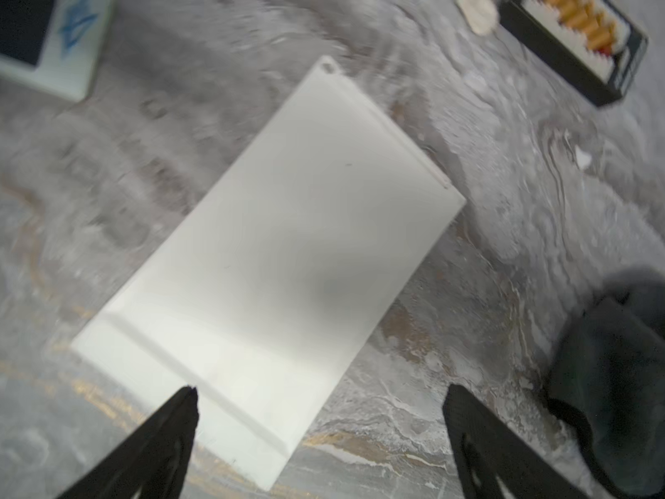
**Question:** Find: distance between gripper tips and the dark grey cloth at <651, 342>.
Options: 180 mm | 523 mm | 307 mm | 105 mm
**Answer:** 307 mm

